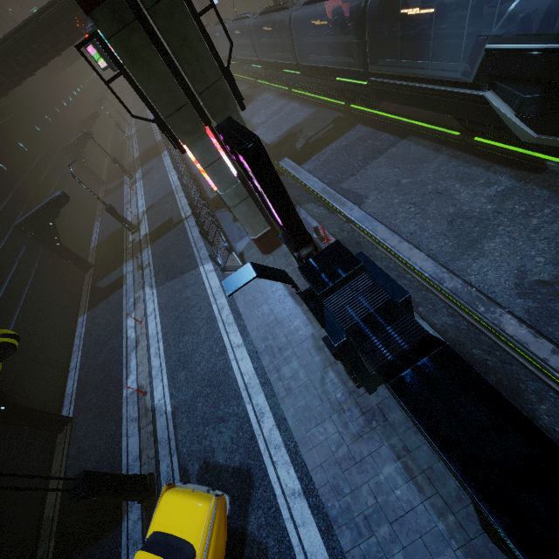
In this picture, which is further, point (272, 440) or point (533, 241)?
point (533, 241)

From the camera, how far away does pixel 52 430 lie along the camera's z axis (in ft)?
38.7

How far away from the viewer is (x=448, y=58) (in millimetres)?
11312

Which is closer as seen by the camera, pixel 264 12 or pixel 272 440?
pixel 272 440

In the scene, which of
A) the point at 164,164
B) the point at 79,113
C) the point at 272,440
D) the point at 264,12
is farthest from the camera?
the point at 79,113

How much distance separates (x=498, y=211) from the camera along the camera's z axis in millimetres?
10469

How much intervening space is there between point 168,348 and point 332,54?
2017 cm

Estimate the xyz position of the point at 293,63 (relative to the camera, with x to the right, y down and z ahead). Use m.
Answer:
(1.09, -16.30, 21.08)

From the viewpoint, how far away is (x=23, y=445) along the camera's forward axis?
10930 millimetres

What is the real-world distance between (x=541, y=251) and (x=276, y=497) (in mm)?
10888

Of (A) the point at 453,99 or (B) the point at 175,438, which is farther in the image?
(A) the point at 453,99

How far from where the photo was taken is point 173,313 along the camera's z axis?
534 inches

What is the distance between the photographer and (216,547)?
6109 millimetres

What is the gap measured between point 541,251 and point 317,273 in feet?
27.2

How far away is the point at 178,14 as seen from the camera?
7141 mm

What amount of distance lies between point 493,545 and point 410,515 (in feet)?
4.70

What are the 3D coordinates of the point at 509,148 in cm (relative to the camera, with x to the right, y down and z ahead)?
(961, -545, 1167)

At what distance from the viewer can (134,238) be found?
20500mm

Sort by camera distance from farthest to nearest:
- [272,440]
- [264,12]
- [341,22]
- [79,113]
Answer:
[79,113]
[264,12]
[341,22]
[272,440]

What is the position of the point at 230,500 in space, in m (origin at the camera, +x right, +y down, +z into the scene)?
(-1.18, 5.30, 6.69)

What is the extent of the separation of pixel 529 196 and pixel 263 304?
35.1ft

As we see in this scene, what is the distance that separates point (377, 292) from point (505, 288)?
20.3 ft

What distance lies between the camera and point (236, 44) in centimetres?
3144
